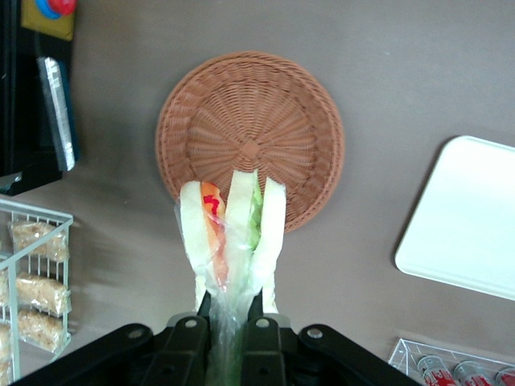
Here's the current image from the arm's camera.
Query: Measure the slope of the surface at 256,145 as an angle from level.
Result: 2°
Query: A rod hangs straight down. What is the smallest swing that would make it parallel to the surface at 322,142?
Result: 35°
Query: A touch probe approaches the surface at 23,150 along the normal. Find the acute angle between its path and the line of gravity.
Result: 87°
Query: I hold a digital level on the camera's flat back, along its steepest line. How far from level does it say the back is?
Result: 18°
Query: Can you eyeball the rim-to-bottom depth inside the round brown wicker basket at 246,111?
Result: 4.5 centimetres
